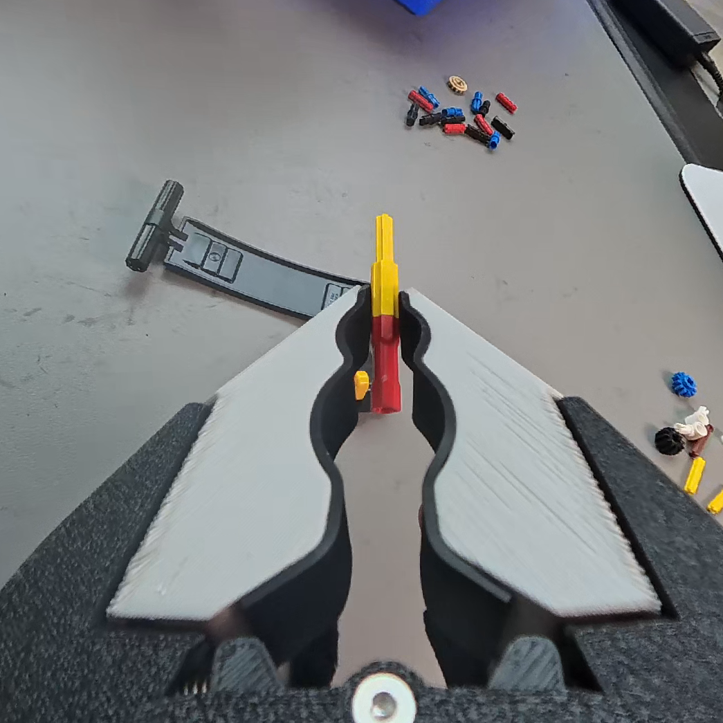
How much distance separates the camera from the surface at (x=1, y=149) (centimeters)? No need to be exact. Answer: 20
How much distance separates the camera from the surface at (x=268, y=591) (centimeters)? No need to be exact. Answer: 7
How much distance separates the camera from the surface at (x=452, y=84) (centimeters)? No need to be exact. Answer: 34
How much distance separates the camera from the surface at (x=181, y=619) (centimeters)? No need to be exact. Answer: 7
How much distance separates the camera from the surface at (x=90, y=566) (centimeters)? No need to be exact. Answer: 7
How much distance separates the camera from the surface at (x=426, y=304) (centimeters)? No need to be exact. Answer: 12
